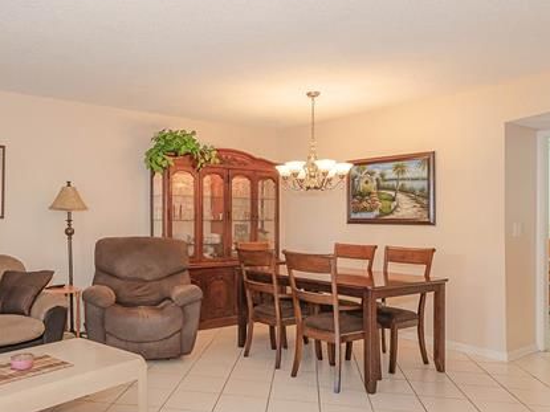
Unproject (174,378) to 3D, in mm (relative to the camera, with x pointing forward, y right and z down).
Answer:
(3565, -763, 1287)

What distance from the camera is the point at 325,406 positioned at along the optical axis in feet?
10.5

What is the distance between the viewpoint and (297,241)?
20.1ft

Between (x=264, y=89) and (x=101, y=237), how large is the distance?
2.19 m

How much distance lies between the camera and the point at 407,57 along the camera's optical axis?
357 centimetres

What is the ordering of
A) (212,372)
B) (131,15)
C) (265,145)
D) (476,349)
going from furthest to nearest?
(265,145), (476,349), (212,372), (131,15)

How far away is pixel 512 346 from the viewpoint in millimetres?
4498

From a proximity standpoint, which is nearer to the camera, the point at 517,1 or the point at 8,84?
the point at 517,1

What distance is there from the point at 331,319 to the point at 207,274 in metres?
1.89

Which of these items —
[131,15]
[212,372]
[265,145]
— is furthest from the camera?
[265,145]

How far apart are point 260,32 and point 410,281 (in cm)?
216

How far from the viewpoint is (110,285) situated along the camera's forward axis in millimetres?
4310

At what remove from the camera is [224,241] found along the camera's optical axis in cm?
548

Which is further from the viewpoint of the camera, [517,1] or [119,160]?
[119,160]

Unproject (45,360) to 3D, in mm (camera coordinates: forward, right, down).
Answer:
(2574, -1290, 873)

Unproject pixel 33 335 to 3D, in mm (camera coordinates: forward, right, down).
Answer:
(3192, -1688, 911)

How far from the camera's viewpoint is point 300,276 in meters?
4.09

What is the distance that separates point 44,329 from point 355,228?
3.40m

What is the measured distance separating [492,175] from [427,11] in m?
2.15

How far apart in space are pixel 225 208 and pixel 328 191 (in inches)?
47.5

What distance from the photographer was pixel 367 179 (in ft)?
17.6

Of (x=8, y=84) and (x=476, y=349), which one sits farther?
(x=476, y=349)

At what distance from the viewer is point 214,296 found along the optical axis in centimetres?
522
